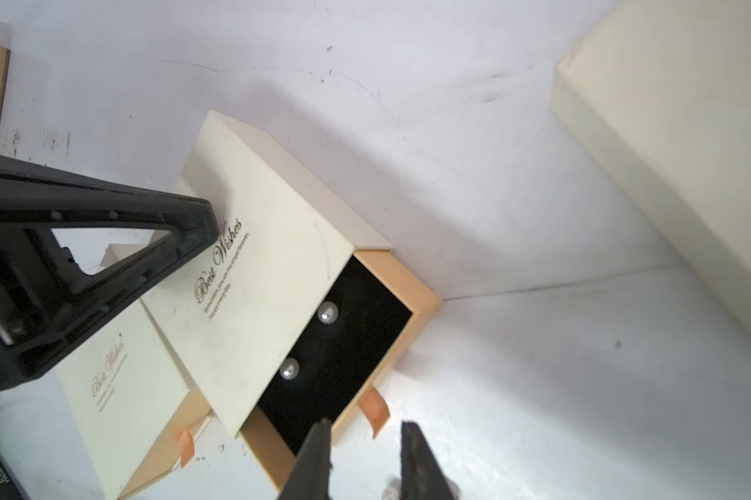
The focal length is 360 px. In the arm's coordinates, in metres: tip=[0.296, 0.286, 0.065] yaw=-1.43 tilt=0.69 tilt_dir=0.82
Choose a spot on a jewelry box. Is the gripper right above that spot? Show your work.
Jewelry box: at (272, 248)
Spot straight below the gripper: (427, 389)
Offset right in the image ≈ -0.048 m
Offset up in the image ≈ 0.052 m
Image right, in the arm's axes = (cos(yaw), sin(yaw)) = (cos(-1.43), sin(-1.43)) = (0.140, -0.990)
Image up, in the arm's axes = (-sin(yaw), cos(yaw)) = (0.990, 0.140)
Move = offset right × image right + offset up × image up = -0.048 × (0.140, -0.990) + 0.052 × (0.990, 0.140) = (0.045, 0.055) m
New position = tip + move = (0.296, 0.286) + (0.045, 0.055) = (0.341, 0.341) m
Distance to move = √(0.045² + 0.055²) = 0.071 m
Lined up (within 0.02 m)? 0.071 ≥ 0.02, so no
